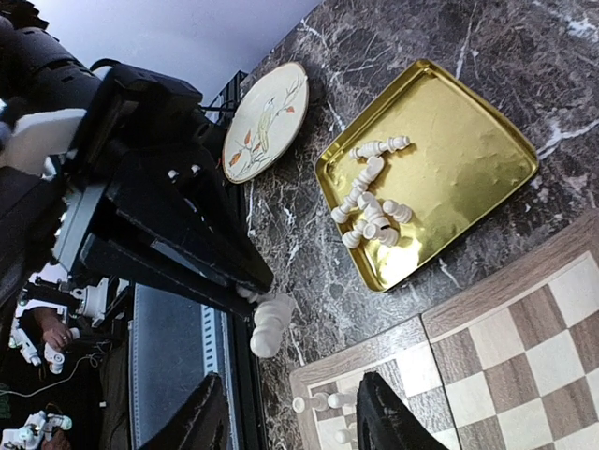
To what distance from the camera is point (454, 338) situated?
183 mm

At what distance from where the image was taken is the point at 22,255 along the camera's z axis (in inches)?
2.63

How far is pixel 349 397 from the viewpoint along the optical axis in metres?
0.214

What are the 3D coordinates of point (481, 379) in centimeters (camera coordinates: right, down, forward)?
(11.9, 9.5, 16.0)

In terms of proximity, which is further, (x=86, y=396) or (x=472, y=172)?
(x=86, y=396)

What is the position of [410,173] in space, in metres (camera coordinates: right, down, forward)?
(0.107, -0.046, 0.272)

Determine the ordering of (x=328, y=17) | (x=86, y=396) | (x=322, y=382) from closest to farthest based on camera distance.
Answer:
(x=322, y=382), (x=328, y=17), (x=86, y=396)

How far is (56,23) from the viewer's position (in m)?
0.461

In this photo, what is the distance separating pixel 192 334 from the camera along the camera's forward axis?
18.83 inches

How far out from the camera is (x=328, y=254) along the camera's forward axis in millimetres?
323

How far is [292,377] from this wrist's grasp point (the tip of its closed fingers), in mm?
204

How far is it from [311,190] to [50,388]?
0.963 metres

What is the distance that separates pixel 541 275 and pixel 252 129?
1.475ft

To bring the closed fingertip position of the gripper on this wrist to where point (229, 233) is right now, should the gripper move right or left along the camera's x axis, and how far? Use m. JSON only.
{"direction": "left", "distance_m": 0.029}

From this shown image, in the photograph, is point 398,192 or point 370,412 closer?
point 370,412

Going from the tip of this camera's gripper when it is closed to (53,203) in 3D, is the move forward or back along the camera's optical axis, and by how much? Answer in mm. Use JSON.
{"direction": "back", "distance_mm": 17}

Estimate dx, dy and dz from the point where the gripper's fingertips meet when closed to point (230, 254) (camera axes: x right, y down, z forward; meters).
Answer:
(-0.025, -0.040, 0.035)

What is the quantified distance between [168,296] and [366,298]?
44.0 cm

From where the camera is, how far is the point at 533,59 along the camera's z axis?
19.8cm

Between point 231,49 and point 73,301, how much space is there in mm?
905

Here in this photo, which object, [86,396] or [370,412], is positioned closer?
[370,412]

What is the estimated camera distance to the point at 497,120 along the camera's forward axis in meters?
0.216

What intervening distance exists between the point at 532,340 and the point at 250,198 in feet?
1.285

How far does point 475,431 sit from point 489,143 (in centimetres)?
21.2

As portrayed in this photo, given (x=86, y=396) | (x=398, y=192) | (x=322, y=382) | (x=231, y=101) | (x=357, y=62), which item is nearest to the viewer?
(x=322, y=382)

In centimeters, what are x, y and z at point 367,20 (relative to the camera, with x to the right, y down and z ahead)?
(10.7, -28.8, 37.9)

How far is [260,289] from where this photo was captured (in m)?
0.136
